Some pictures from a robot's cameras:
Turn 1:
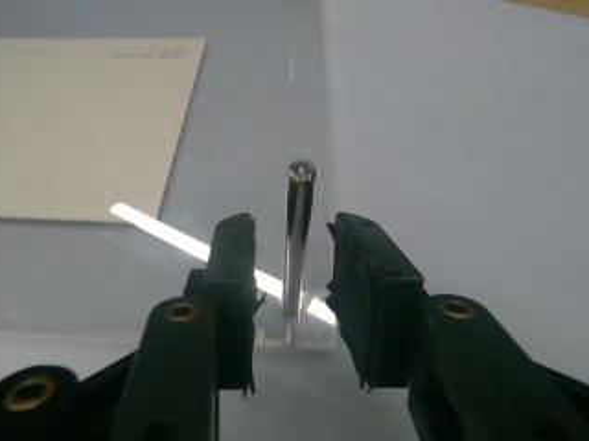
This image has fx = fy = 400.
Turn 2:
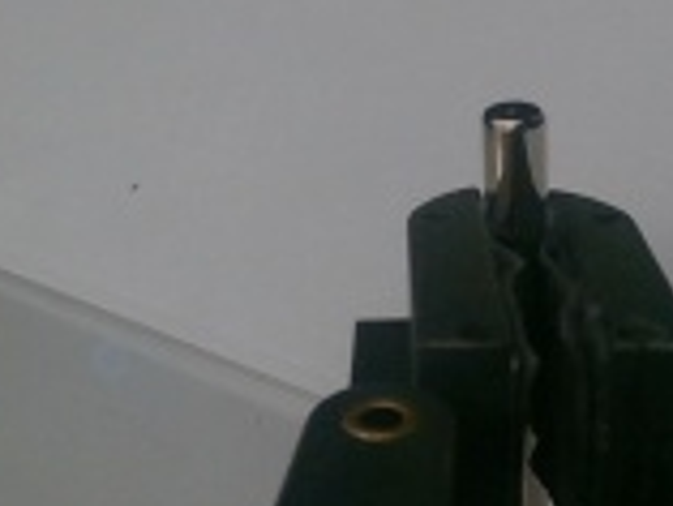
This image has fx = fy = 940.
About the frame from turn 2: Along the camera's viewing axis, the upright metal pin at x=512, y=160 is 9 centimetres out.
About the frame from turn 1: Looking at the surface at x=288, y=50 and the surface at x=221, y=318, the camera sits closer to the surface at x=221, y=318.
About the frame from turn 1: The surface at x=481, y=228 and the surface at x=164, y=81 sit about 17 centimetres from each other.
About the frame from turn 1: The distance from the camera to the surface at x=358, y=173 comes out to 18 centimetres.
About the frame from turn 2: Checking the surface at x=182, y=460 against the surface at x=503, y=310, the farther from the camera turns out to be the surface at x=182, y=460.
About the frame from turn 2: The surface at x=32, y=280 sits 22 centimetres from the camera.
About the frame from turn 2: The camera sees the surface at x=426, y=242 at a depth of 9 centimetres.
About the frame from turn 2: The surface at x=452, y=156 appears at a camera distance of 18 centimetres.
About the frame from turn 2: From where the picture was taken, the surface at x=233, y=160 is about 21 centimetres away.
